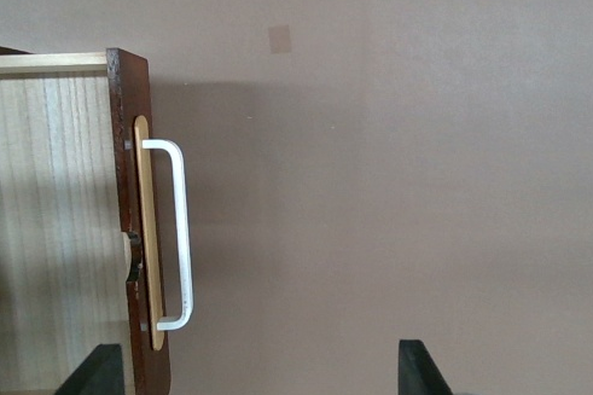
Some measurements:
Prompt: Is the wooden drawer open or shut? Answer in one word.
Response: Open

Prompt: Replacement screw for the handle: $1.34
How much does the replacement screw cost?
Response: The replacement screw costs $1.34.

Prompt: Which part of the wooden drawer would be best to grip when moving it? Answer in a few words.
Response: The white handle on its front

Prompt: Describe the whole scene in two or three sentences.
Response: A wooden box that looks like a pulled-out drawer is on the left, with a pale wood interior and a dark brown front edge. A white handle is fixed to a lighter wooden strip on that front. The rest of the view is a mostly bare brownish-grey surface, with two dark gripper fingers at the bottom edge.

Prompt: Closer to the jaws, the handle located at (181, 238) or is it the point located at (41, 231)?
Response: the handle

